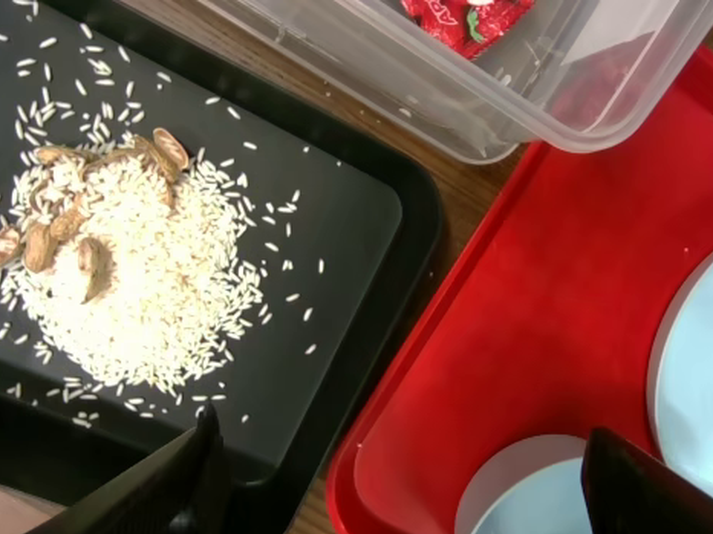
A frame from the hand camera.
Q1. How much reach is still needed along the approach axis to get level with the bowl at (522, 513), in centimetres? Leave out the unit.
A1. 11.5

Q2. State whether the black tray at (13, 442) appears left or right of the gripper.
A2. left

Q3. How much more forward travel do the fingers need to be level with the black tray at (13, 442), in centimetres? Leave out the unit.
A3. 8.5

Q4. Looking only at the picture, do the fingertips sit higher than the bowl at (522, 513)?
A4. yes

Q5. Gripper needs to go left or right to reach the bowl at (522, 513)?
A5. right

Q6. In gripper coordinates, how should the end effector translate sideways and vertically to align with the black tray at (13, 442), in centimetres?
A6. 16.7 left, 8.3 down

